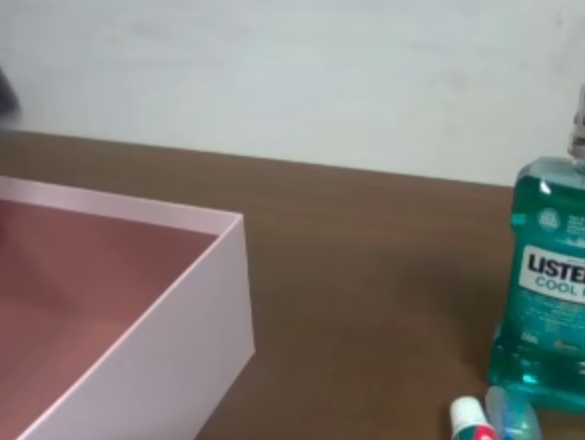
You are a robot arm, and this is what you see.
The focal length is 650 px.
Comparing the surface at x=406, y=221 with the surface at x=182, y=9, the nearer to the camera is the surface at x=406, y=221.
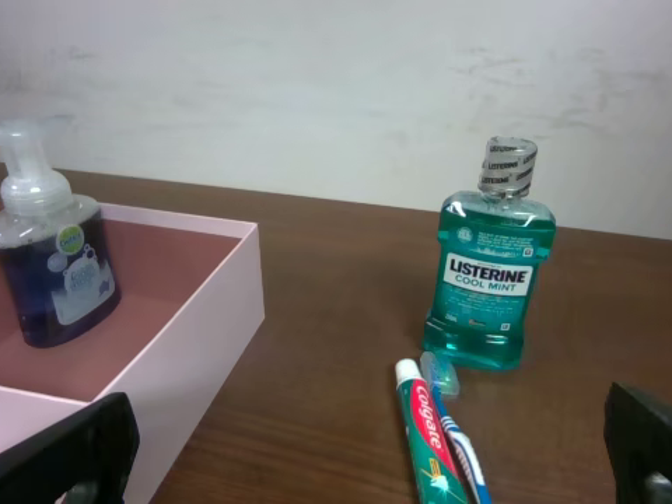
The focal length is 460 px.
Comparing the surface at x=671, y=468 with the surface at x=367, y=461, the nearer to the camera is the surface at x=671, y=468.
